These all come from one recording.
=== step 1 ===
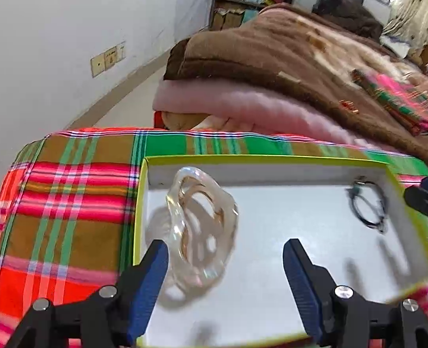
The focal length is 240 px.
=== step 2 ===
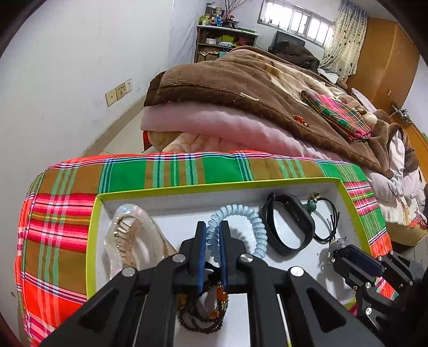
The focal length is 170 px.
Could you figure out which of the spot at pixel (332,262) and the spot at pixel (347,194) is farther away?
the spot at pixel (347,194)
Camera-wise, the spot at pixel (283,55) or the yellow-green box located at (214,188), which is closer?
the yellow-green box located at (214,188)
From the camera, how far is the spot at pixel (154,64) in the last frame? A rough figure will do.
1015 millimeters
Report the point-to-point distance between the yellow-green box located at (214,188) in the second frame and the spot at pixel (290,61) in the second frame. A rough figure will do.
2142 millimeters
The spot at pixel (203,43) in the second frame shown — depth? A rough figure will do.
1489 millimeters
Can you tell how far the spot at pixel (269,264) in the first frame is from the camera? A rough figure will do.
184 millimeters
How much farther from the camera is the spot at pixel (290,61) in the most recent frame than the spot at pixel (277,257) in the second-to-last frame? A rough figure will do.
1206 millimeters
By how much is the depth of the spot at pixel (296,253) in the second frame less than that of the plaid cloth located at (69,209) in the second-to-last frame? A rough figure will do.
48 millimeters
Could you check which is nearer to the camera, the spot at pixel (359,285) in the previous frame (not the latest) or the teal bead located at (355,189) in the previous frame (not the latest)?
the spot at pixel (359,285) in the previous frame (not the latest)
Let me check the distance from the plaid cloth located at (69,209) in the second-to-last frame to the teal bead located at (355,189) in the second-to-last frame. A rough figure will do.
292 millimeters
